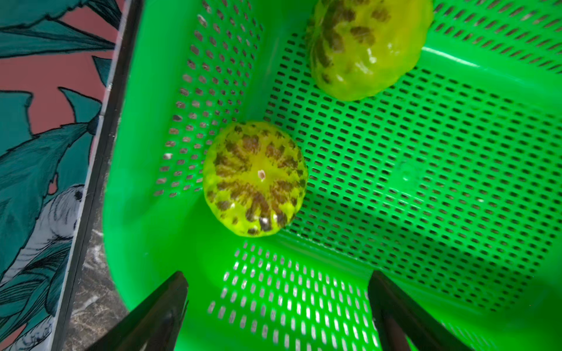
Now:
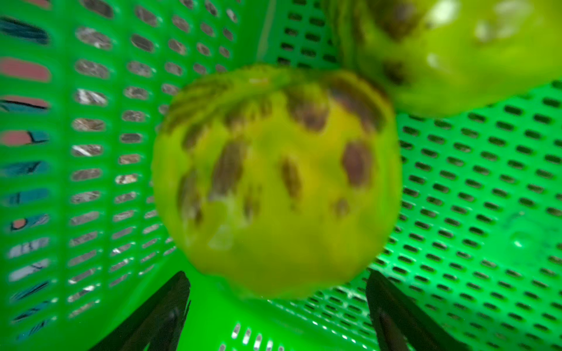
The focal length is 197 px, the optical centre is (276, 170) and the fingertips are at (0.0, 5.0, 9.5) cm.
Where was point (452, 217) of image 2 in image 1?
[372, 165]
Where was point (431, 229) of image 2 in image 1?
[362, 172]
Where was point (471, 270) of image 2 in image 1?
[384, 195]
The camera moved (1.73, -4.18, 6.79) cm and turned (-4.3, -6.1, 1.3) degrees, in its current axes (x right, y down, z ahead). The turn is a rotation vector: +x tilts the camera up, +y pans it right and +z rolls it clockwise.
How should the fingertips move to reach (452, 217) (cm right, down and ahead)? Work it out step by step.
Match in image 1: (372, 165)
Lens distortion: small
Without the rotation = (372, 165) rotated by (4.3, 6.1, -1.3) degrees = (400, 147)
Disparity in y = 147 - 217 = -70 px
Pixels from centre = 147 - 170 = -23 px
Depth = (focal length * move down - pixels from centre * move ahead) / disparity = (197 * (-4.18) - (-23) * 6.79) / (-70) = (-823.46 - (-156.17)) / (-70) = -667.29 / (-70) = 9.5 cm
Right of the camera = (x - centre x) * depth / focal length = (452 - 276) * 9.5 / 197 = 8.5 cm
Down from the camera = (y - centre y) * depth / focal length = (217 - 170) * 9.5 / 197 = 2.3 cm
Offset = (right, down, depth) - fingertips = (8.5, 2.3, 9.5) - (0.0, 5.0, 9.5) = (8.5, -2.7, 0.0) cm
Would closing now pinch that exact spot? no
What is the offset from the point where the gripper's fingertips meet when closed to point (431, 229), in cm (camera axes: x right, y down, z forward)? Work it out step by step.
Match in image 1: (362, 172)
Lens distortion: small
Without the rotation = (362, 172) rotated by (4.3, 6.1, -1.3) degrees = (388, 155)
Disparity in y = 155 - 229 = -74 px
Pixels from centre = 155 - 170 = -15 px
Depth = (focal length * move down - pixels from centre * move ahead) / disparity = (197 * (-4.18) - (-15) * 6.79) / (-74) = (-823.46 - (-101.85)) / (-74) = -721.61 / (-74) = 9.8 cm
Right of the camera ~ 7.7 cm
Down from the camera ~ 2.7 cm
Offset = (right, down, depth) - fingertips = (7.7, 2.7, 9.8) - (0.0, 5.0, 9.5) = (7.7, -2.3, 0.3) cm
Would closing now pinch that exact spot? no
